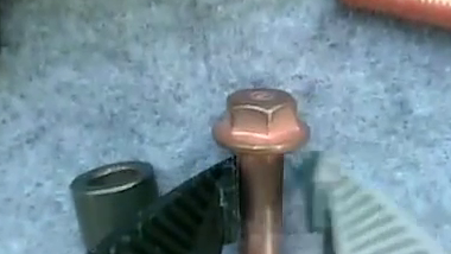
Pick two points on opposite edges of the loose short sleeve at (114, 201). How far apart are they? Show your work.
Actual size ≈ 1.7 cm
Endpoints: (78, 214), (157, 186)
Size in pixels = sqrt((157 - 78)^2 + (214 - 186)^2) = 84 px
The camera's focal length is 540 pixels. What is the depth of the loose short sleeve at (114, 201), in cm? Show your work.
Distance = focal length * actual size / size in pixels = 540 * 1.7 / 84 = 10.9 cm
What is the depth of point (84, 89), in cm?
11.0
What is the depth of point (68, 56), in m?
0.11
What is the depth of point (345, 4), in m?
0.10
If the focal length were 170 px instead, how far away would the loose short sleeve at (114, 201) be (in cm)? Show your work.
Distance = focal length * actual size / size in pixels = 170 * 1.7 / 84 = 3.4 cm
